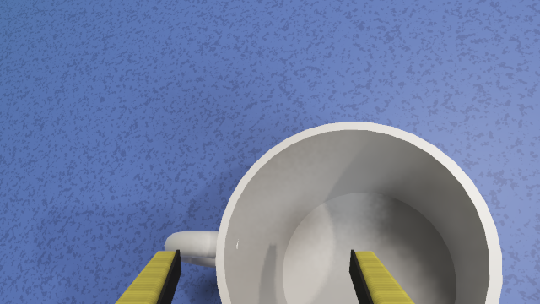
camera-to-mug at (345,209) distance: 19.7 centimetres
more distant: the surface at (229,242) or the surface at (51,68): the surface at (51,68)
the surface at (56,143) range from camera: 28.2 centimetres
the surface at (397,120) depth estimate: 21.2 centimetres
